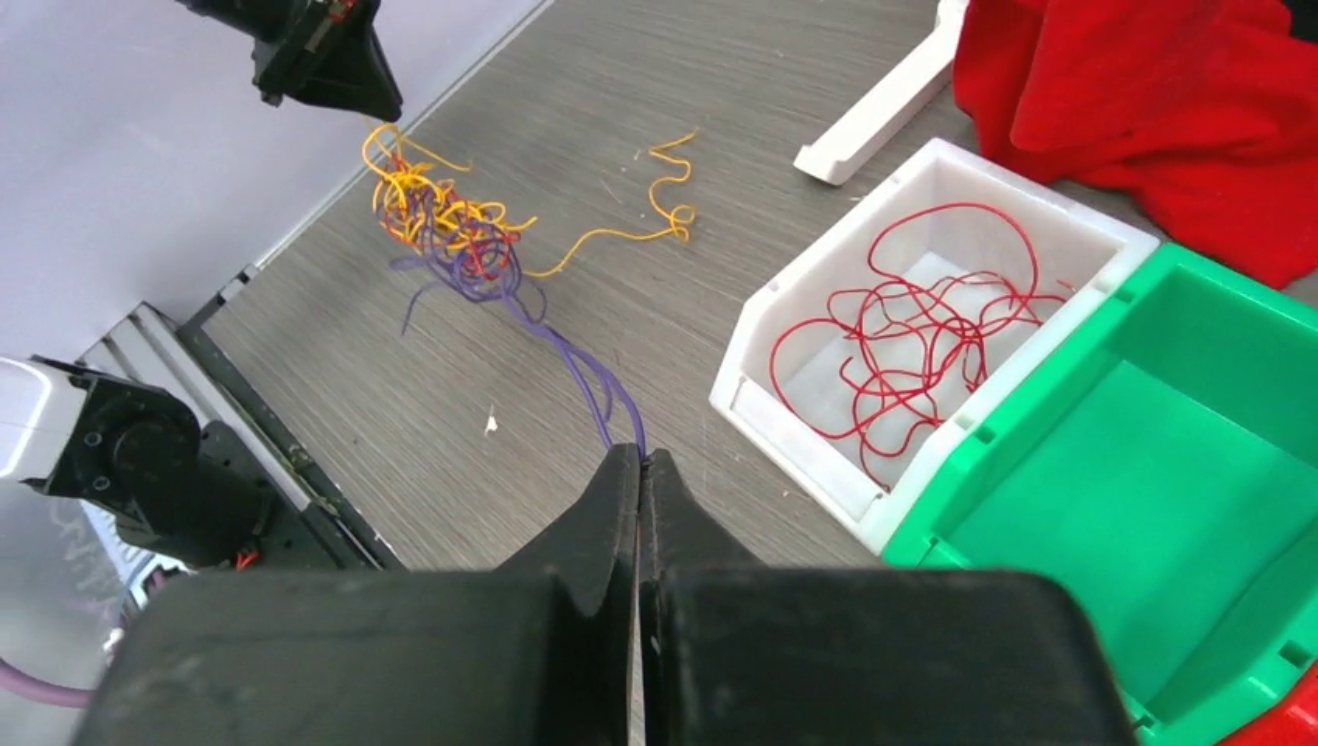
### What's the straight distance from the white bin seen at 953,241 over to the green bin seen at 1127,485?
A: 7 centimetres B: 16 centimetres C: 10 centimetres
B

### checking depth order, the white bin seen at 953,241 or the green bin seen at 1127,485 nearer the camera?
A: the white bin B: the green bin
B

### What's the real length of the white bin seen at 953,241, longest dimension?
A: 35 centimetres B: 10 centimetres C: 19 centimetres
C

